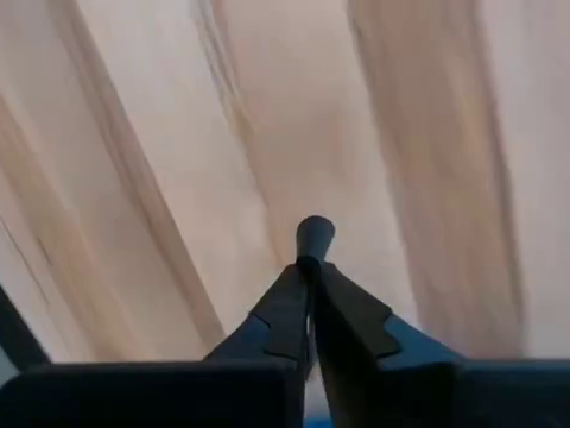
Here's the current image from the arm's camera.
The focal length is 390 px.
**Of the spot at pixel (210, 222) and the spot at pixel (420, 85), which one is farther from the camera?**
The spot at pixel (210, 222)

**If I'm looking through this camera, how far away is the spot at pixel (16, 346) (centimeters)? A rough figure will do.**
18 centimeters

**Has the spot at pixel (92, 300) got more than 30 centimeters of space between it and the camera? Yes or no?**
No

